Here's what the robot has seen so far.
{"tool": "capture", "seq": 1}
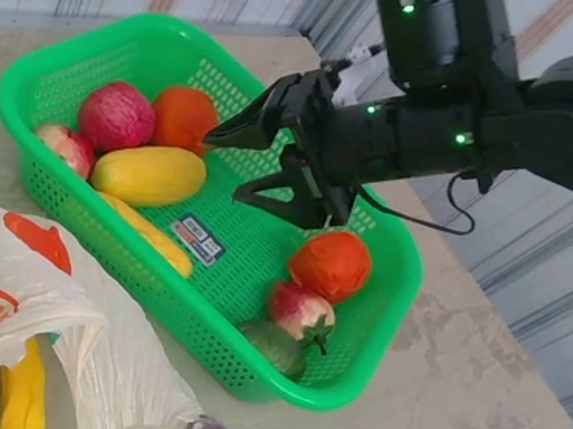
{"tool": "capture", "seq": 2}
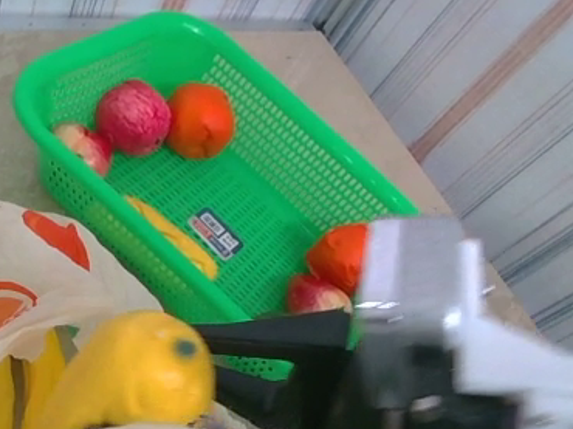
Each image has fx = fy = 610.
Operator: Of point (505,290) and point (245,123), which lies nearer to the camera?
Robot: point (245,123)
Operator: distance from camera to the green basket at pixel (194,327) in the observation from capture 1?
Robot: 0.468 metres
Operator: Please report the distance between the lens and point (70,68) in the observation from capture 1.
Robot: 0.515 metres
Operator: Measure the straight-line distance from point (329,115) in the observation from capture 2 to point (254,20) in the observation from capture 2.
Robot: 0.197 metres
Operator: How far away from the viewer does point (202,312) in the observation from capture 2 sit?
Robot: 0.468 metres
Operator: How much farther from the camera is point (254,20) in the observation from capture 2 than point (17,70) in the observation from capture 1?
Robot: 0.441 metres
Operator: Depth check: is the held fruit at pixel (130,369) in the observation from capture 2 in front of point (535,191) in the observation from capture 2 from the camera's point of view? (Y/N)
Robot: Y
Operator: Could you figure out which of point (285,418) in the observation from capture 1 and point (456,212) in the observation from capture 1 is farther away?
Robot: point (456,212) in the observation from capture 1
